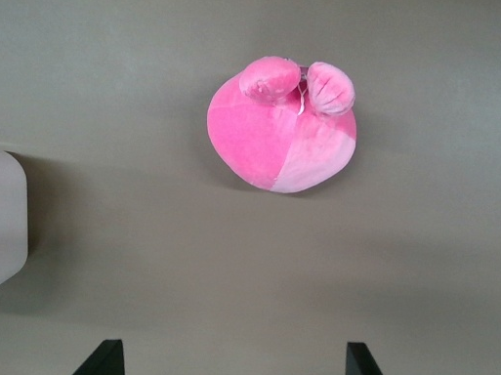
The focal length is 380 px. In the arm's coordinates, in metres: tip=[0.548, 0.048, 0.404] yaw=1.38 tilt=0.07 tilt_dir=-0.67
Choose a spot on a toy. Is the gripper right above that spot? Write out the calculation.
Toy: pixel (282, 127)
Spot straight below the gripper: (262, 206)
Offset right in the image ≈ 0.026 m
Offset up in the image ≈ 0.107 m
Image right, in the arm's axes = (cos(yaw), sin(yaw)) = (cos(1.38), sin(1.38)) = (0.190, 0.982)
Image up, in the arm's axes = (-sin(yaw), cos(yaw)) = (-0.982, 0.190)
Move = offset right * image right + offset up * image up = 0.026 * (0.190, 0.982) + 0.107 * (-0.982, 0.190) = (-0.100, 0.046) m
Target = tip + move = (0.548, 0.048) + (-0.100, 0.046) = (0.448, 0.094) m
Distance to move = sqrt((-0.100)^2 + 0.046^2) = 0.110 m
Lined up (within 0.02 m)? 0.110 >= 0.02, so no
